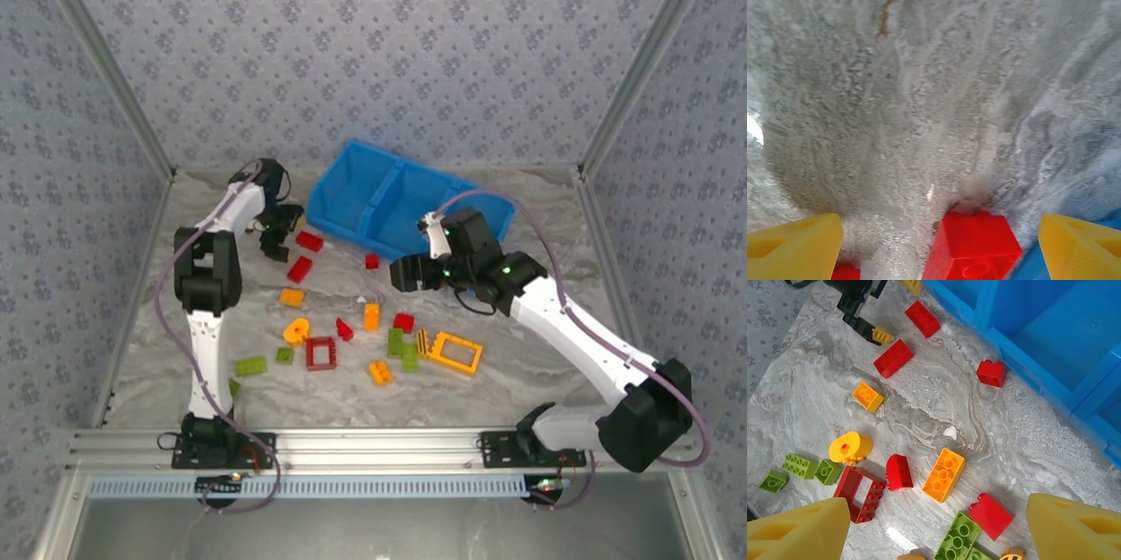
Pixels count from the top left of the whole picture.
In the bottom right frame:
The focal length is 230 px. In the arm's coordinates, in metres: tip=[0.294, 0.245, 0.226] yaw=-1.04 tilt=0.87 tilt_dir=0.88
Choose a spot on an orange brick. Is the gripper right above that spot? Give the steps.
Orange brick: at (944, 475)
Spot straight below the gripper: (1000, 504)
Error right in the image ~ -0.067 m
Error up in the image ~ 0.038 m
Image right, in the arm's axes = (cos(yaw), sin(yaw)) = (cos(-1.04), sin(-1.04)) = (0.506, -0.862)
Image up, in the arm's axes = (-sin(yaw), cos(yaw)) = (0.862, 0.506)
Move = error right * image right + error up * image up = -0.067 * (0.506, -0.862) + 0.038 * (0.862, 0.506) = (-0.001, 0.077) m
Target = tip + move = (0.294, 0.245) + (-0.001, 0.077) = (0.293, 0.322) m
Distance to move = sqrt((-0.001)**2 + 0.077**2) = 0.077 m
Lined up (within 0.02 m)? 0.077 >= 0.02, so no
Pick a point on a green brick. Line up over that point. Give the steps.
Green brick: at (957, 536)
Spot straight below the gripper: (1000, 504)
Error right in the image ~ -0.056 m
Error up in the image ~ -0.034 m
Image right, in the arm's axes = (cos(yaw), sin(yaw)) = (cos(-1.04), sin(-1.04)) = (0.506, -0.862)
Image up, in the arm's axes = (-sin(yaw), cos(yaw)) = (0.862, 0.506)
Move = error right * image right + error up * image up = -0.056 * (0.506, -0.862) + (-0.034) * (0.862, 0.506) = (-0.058, 0.031) m
Target = tip + move = (0.294, 0.245) + (-0.058, 0.031) = (0.236, 0.276) m
Distance to move = sqrt((-0.058)**2 + 0.031**2) = 0.066 m
Lined up before the move (within 0.02 m)? 0.066 >= 0.02, so no
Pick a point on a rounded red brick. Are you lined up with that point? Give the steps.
Rounded red brick: at (899, 473)
Spot straight below the gripper: (1000, 504)
Error right in the image ~ -0.128 m
Error up in the image ~ 0.044 m
Image right, in the arm's axes = (cos(yaw), sin(yaw)) = (cos(-1.04), sin(-1.04)) = (0.506, -0.862)
Image up, in the arm's axes = (-sin(yaw), cos(yaw)) = (0.862, 0.506)
Move = error right * image right + error up * image up = -0.128 * (0.506, -0.862) + 0.044 * (0.862, 0.506) = (-0.027, 0.133) m
Target = tip + move = (0.294, 0.245) + (-0.027, 0.133) = (0.267, 0.378) m
Distance to move = sqrt((-0.027)**2 + 0.133**2) = 0.136 m
Lined up (within 0.02 m)? 0.136 >= 0.02, so no
